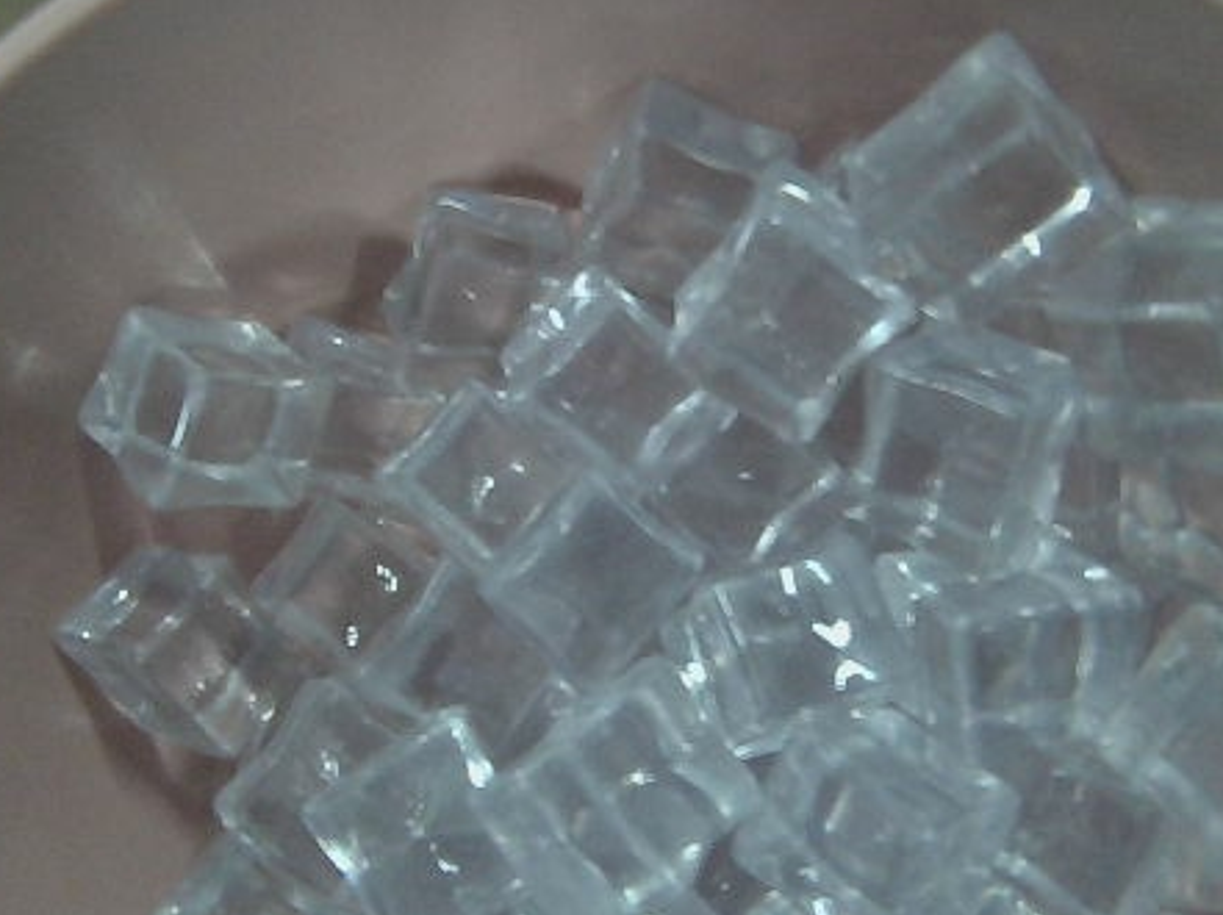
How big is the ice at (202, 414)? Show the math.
Real span ≈ 2.9 cm
Edges: (83, 399), (320, 429)
Span in pixels = √((320 - 83)² + (429 - 399)²) = 239 px
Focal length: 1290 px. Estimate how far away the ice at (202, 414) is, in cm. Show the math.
Depth = focal length · real span / span in pixels = 1290 · 2.9 / 239 = 15.7 cm
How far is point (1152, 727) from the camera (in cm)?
15.3
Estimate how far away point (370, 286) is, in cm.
18.0
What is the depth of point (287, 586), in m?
0.17
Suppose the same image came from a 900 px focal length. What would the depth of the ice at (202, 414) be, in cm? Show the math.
Depth = focal length · real span / span in pixels = 900 · 2.9 / 239 = 10.9 cm
